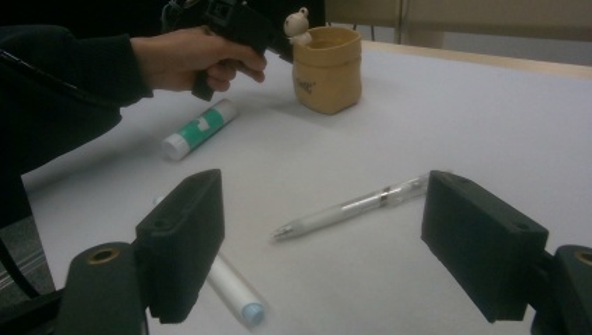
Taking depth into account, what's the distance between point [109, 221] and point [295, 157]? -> 17.3 centimetres
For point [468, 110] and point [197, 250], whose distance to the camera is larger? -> point [468, 110]
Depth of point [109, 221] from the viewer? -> 25.9 centimetres
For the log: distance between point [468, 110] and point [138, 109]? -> 43.0 centimetres
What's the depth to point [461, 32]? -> 154.9 centimetres
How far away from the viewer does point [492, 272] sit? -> 7.2 centimetres
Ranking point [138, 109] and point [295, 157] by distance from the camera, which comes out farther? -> point [138, 109]
